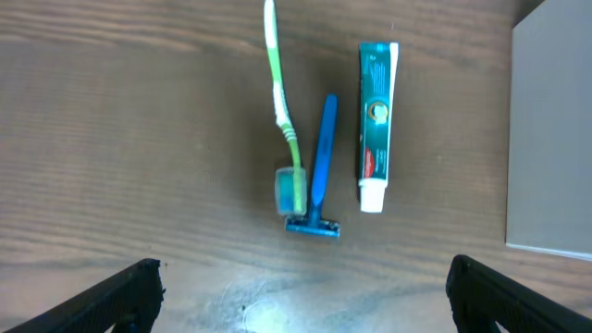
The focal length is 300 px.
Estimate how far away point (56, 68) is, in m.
0.26
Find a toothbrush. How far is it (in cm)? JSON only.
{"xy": [282, 117], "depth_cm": 24.9}
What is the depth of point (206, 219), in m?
0.24
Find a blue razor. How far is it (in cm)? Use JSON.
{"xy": [309, 225], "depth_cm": 22.8}
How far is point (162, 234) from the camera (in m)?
0.24
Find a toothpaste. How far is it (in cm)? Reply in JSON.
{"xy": [379, 54], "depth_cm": 25.3}
